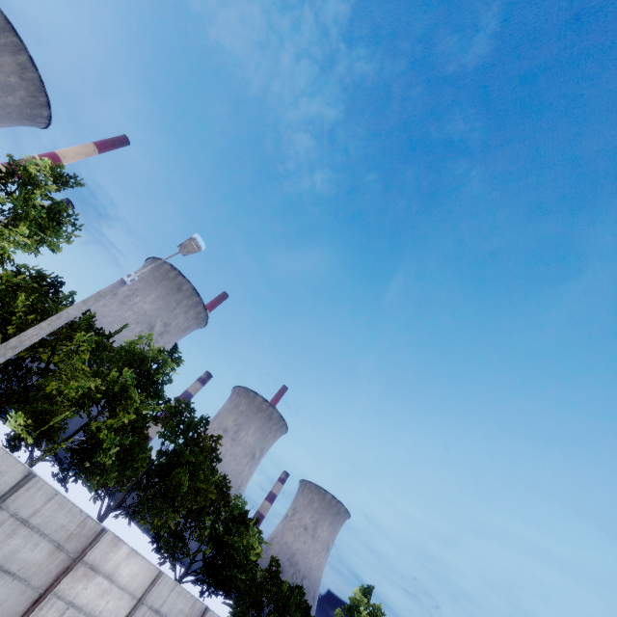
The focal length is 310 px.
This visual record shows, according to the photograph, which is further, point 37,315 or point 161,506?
point 161,506

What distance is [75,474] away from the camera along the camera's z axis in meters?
12.0

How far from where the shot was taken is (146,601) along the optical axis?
10953 mm

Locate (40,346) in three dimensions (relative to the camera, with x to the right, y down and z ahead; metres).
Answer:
(-10.63, 1.51, 12.26)

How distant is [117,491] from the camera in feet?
56.3

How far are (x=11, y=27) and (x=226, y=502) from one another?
305ft

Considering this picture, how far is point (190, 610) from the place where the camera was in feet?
39.5

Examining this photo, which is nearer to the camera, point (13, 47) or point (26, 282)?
point (26, 282)

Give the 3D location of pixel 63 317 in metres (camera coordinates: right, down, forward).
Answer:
(-6.67, 0.25, 8.39)

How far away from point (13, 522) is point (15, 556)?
978mm

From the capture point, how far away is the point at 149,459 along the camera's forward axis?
1753cm

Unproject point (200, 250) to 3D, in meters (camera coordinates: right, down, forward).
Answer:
(-3.19, -1.72, 9.09)

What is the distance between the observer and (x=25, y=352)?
1170cm

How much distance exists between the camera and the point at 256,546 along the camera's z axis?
18.7 meters

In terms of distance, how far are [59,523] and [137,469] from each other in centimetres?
505

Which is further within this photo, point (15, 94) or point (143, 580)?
point (15, 94)

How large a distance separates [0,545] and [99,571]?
10.2 ft

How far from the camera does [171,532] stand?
669 inches

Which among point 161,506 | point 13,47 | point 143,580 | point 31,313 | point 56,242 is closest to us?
point 143,580

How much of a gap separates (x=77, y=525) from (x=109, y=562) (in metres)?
1.88

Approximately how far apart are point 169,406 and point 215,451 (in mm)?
3553

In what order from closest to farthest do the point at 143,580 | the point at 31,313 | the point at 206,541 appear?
the point at 143,580, the point at 31,313, the point at 206,541

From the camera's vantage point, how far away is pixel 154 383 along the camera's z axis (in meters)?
14.5
